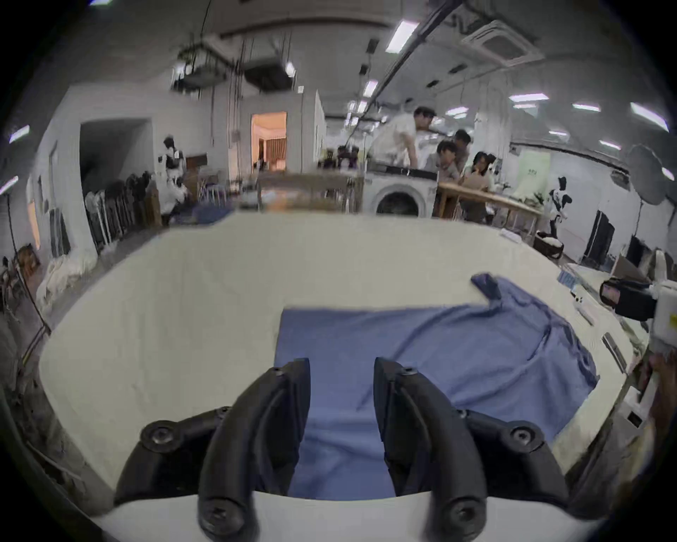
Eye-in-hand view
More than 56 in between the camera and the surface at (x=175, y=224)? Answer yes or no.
no
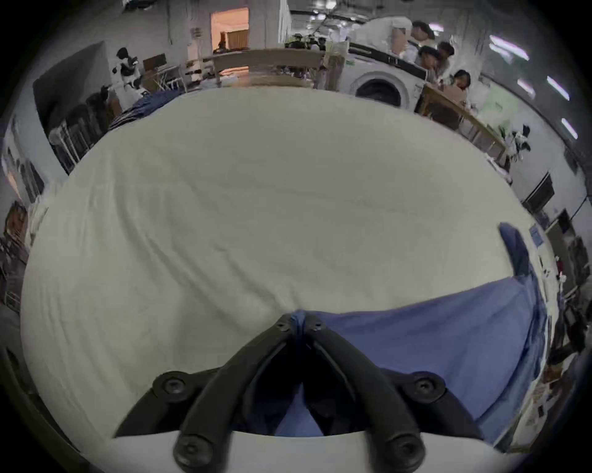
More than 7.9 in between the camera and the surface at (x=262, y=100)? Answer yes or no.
yes
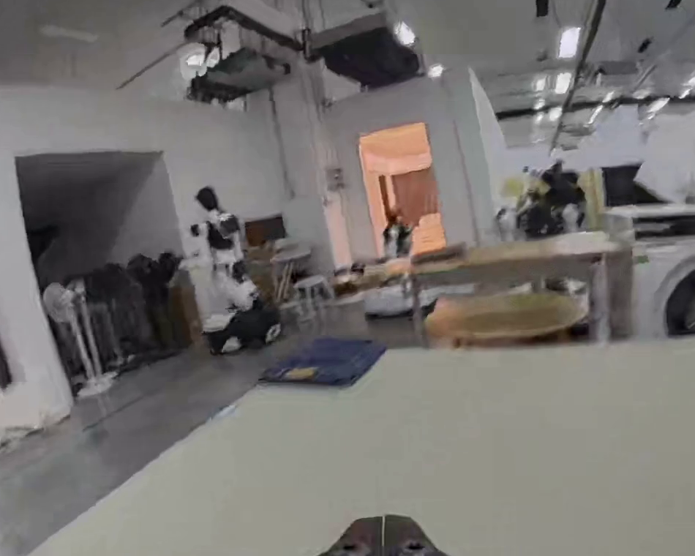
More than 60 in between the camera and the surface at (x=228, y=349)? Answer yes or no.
yes
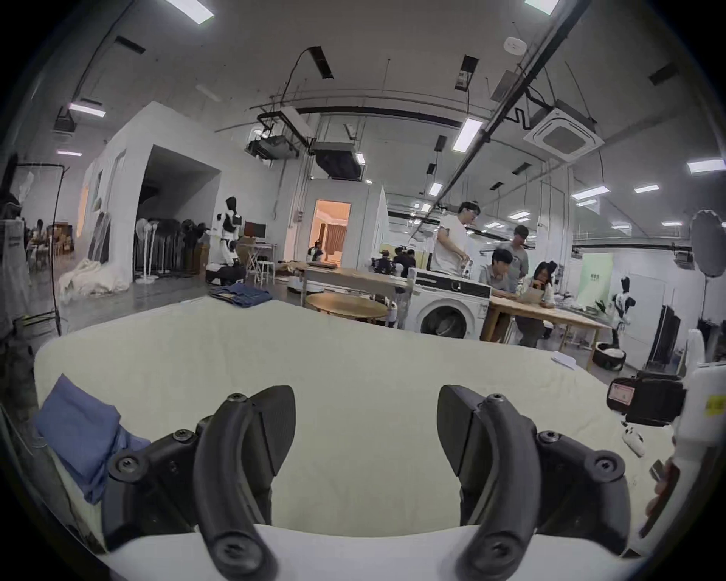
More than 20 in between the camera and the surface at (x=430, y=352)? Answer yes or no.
yes
